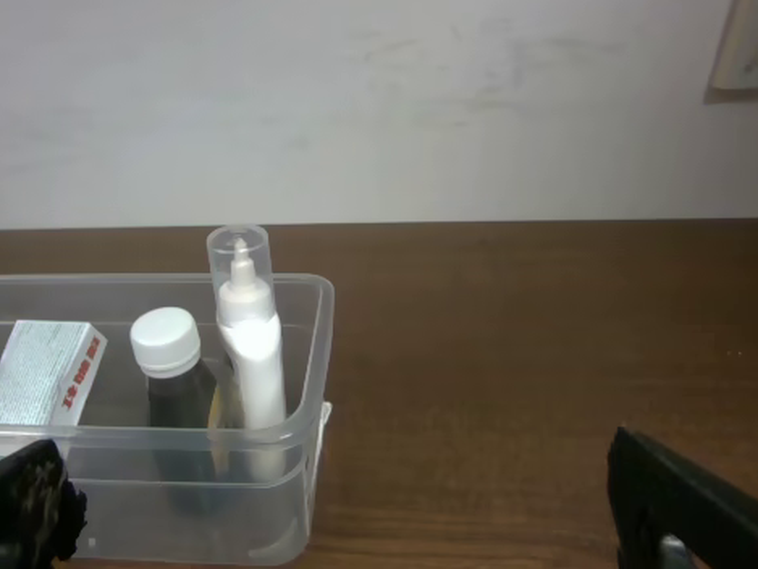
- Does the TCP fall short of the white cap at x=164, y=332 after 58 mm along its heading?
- Yes
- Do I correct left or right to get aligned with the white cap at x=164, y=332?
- Left
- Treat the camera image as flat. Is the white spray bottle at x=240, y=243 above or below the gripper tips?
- Above
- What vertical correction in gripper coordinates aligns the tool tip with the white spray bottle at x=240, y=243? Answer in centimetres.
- Down: 2.2 cm
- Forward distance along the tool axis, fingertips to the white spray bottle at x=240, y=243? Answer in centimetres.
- Approx. 17.0 cm
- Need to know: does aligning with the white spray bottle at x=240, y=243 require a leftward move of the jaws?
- Yes
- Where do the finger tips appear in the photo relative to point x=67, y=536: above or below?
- Above
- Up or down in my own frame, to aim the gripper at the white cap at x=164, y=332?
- Down
